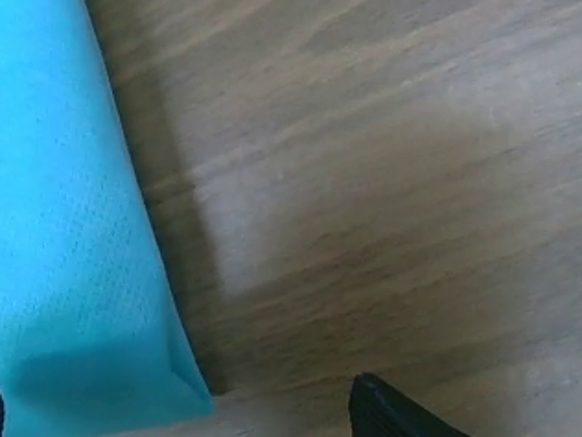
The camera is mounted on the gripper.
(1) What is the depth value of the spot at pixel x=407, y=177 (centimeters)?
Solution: 15.8cm
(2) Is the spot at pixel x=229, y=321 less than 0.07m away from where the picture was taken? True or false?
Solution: false
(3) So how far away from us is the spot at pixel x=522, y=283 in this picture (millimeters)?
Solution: 156mm
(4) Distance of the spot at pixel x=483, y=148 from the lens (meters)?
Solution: 0.156m
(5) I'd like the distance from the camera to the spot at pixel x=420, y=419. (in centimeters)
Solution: 11.6cm
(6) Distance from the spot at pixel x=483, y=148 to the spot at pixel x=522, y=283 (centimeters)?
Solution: 2.9cm
